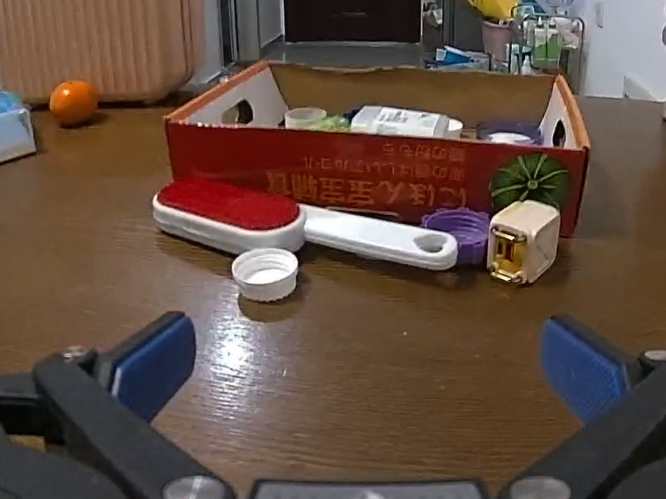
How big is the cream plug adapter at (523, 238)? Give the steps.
Real size ~ 5.5 cm
Edge pixels: (517, 284), (528, 201)
Size in pixels = sqrt((528 - 517)**2 + (284 - 201)**2) = 84 px
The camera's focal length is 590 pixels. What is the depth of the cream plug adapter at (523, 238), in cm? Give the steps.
Depth = focal length * real size / size in pixels = 590 * 5.5 / 84 = 38.6 cm
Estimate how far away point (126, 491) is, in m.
0.065
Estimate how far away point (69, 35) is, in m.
0.710
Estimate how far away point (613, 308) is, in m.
0.343
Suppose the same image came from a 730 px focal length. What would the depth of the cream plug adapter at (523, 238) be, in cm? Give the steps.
Depth = focal length * real size / size in pixels = 730 * 5.5 / 84 = 47.8 cm
